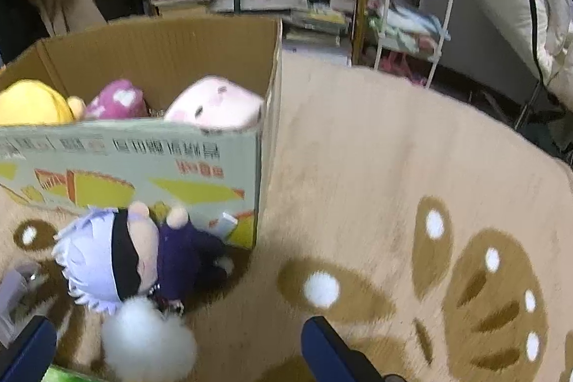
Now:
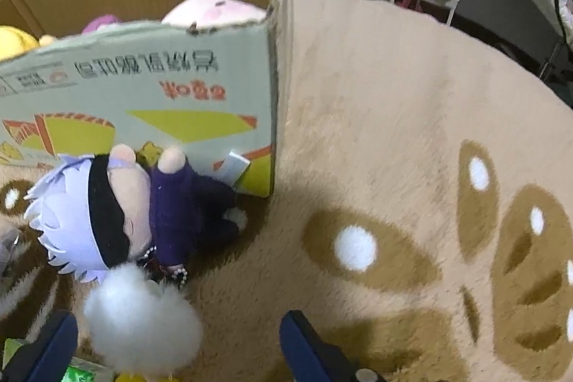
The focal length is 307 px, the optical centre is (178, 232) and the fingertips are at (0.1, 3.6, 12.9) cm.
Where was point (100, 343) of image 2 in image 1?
[113, 359]
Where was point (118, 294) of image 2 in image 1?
[133, 318]
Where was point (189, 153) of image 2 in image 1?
[191, 213]
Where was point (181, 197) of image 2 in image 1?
[184, 247]
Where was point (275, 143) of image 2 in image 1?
[257, 209]
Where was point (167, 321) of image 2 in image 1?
[171, 342]
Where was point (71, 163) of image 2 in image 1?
[97, 214]
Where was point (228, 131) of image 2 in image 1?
[223, 199]
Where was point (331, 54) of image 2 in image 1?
[312, 124]
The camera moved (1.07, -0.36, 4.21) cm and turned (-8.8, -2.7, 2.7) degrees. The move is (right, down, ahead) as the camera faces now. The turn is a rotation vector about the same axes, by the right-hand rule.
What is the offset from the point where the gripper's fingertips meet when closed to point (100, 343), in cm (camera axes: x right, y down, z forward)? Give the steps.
Same point in image 1: (113, 359)
Lens distortion: small
Without the rotation = (113, 359) rotated by (8.8, 2.7, -2.7) degrees = (135, 308)
Disparity in x = 135 - 100 = 35 px
Pixels from centre = 135 - 178 = -43 px
Depth = (focal length × move right - pixels from centre × move ahead) / disparity = (307 × 1.07 - (-43) × 4.21) / 35 = (328.49 - (-181.03)) / 35 = 509.52 / 35 = 14.6 cm
Right of the camera ≈ -4.0 cm
Down from the camera ≈ 5.7 cm
From the fingertips = (right, down, depth) - fingertips = (-4.0, 5.7, 14.6) - (0.1, 3.6, 12.9) = (-4.1, 2.1, 1.7) cm
Would the fingertips close on that exact spot? no
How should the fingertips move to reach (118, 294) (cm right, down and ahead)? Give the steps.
Same point in image 1: (133, 318)
Lens distortion: small
Without the rotation = (133, 318) rotated by (8.8, 2.7, -2.7) degrees = (152, 270)
Disparity in x = 152 - 118 = 34 px
Pixels from centre = 152 - 178 = -26 px
Depth = (focal length × move right - pixels from centre × move ahead) / disparity = (307 × 1.07 - (-26) × 4.21) / 34 = (328.49 - (-109.46)) / 34 = 437.95 / 34 = 12.9 cm
Right of the camera = (x - centre x) × depth / focal length = (118 - 178) × 12.9 / 307 = -2.5 cm
Down from the camera = (y - centre y) × depth / focal length = (294 - 232) × 12.9 / 307 = 2.6 cm
From the fingertips = (right, down, depth) - fingertips = (-2.5, 2.6, 12.9) - (0.1, 3.6, 12.9) = (-2.6, -1.0, 0.0) cm
Would the fingertips close on that exact spot? maybe
